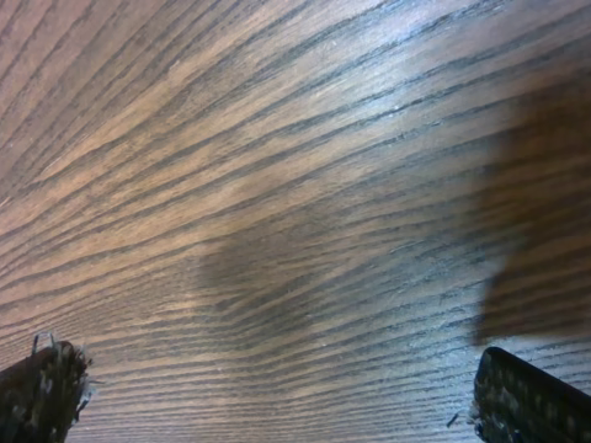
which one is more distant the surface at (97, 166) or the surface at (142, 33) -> The surface at (97, 166)
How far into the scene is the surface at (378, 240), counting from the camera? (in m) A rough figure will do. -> 0.11 m
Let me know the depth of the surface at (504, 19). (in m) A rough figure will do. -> 0.08 m
